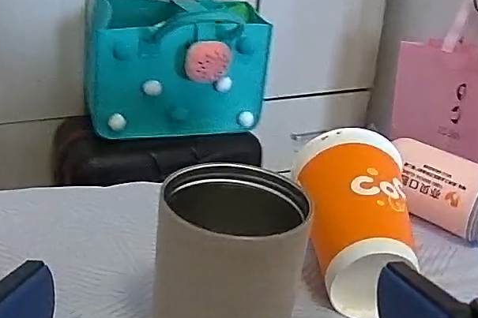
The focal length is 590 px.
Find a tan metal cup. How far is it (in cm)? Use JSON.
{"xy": [231, 252], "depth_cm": 25.1}
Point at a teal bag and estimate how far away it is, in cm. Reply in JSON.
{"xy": [169, 66], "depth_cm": 90.6}
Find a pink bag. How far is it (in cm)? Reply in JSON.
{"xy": [459, 95], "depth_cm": 102.7}
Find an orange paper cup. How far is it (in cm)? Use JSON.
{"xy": [349, 170], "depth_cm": 40.0}
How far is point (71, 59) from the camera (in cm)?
103.4
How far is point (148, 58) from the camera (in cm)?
88.7
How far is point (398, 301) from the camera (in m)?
0.140
